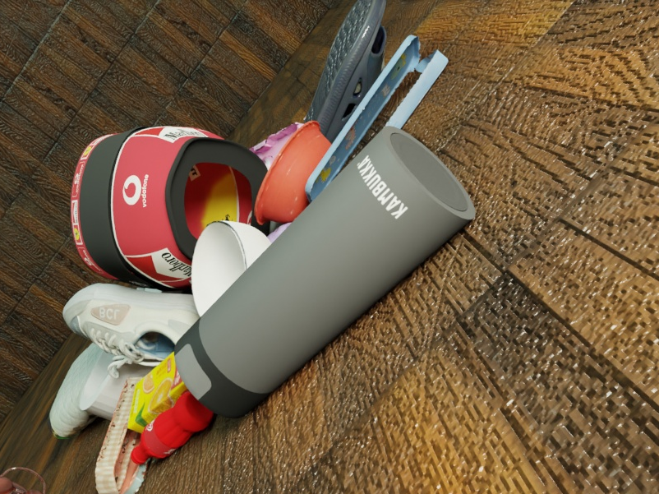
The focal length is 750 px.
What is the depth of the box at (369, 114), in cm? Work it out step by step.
Edges: (420, 44), (309, 200)
Actual size across the view: about 20.5 cm
Size in pixels = sqrt((420 - 309)^2 + (200 - 44)^2) = 191 px
Depth = focal length * actual size / size in pixels = 750 * 20.5 / 191 = 80.5 cm
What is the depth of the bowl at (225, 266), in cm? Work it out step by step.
Edges: (266, 235), (195, 309)
Actual size across the view: about 10.2 cm
Size in pixels = sqrt((266 - 195)^2 + (309 - 235)^2) = 103 px
Depth = focal length * actual size / size in pixels = 750 * 10.2 / 103 = 74.3 cm
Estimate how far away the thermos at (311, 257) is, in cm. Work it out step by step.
Edges: (440, 160), (199, 401)
Actual size across the view: about 24.8 cm
Size in pixels = sqrt((440 - 199)^2 + (401 - 160)^2) = 341 px
Depth = focal length * actual size / size in pixels = 750 * 24.8 / 341 = 54.5 cm
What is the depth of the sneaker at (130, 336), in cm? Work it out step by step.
Edges: (63, 316), (198, 316)
Actual size across the view: about 16.4 cm
Size in pixels = 198 - 63 = 135 px
Depth = focal length * actual size / size in pixels = 750 * 16.4 / 135 = 91.1 cm
